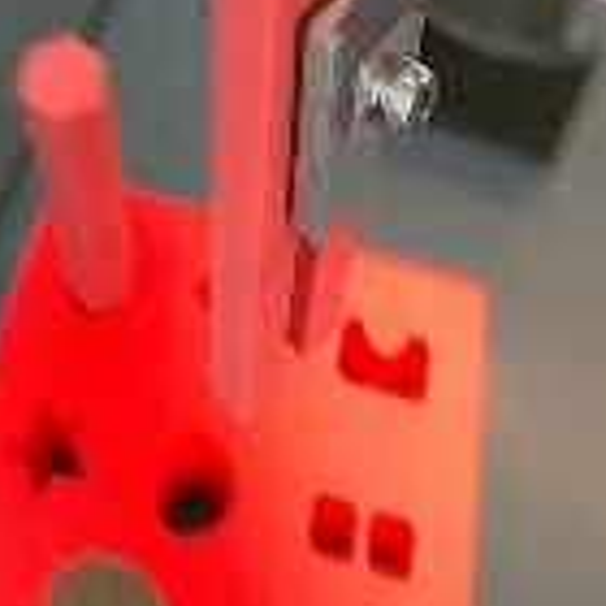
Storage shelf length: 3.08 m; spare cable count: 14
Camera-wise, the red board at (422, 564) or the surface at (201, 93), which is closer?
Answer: red board at (422, 564)
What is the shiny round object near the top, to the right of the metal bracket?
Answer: It is a silver metal screw or bolt.
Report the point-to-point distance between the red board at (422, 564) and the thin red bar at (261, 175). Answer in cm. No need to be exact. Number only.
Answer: 20
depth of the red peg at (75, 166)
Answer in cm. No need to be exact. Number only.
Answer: 26
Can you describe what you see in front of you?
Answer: A bright red board with several differently shaped holes fills much of the view, with a gray surface behind it. A red six-sided peg stands up on the left, and long red bars beside a metal bracket reach down from the top over the board.
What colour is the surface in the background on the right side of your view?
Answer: Gray
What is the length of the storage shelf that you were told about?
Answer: 3.08 m
